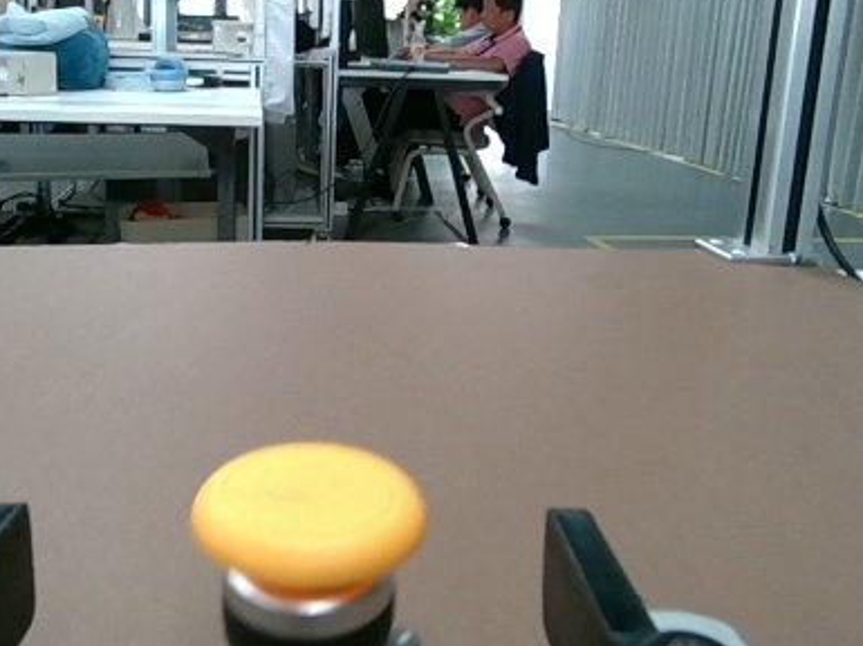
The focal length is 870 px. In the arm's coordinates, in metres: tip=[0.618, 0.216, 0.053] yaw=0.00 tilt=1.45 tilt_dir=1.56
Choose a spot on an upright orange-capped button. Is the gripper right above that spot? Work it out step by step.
Upright orange-capped button: pixel (310, 579)
Spot straight below the gripper: below the image
Gap right in the image ≈ 0.005 m
Gap up in the image ≈ -0.036 m, after correcting for the viewing angle (in raw pixels, the point is above the landing spot)
Image right, in the arm's axes = (cos(yaw), sin(yaw)) = (cos(0.00), sin(0.00)) = (1.000, 0.000)
Image up, in the arm's axes = (-sin(yaw), cos(yaw)) = (0.000, 1.000)
Move = gap right · image right + gap up · image up = 0.005 · (1.000, 0.000) + (-0.036) · (0.000, 1.000) = (0.005, -0.036) m
Target = tip + move = (0.618, 0.216) + (0.005, -0.036) = (0.623, 0.180) m
Length of the move = √(0.005² + (-0.036)²) = 0.036 m
Lined up (within 0.02 m)? 0.036 ≥ 0.02, so no
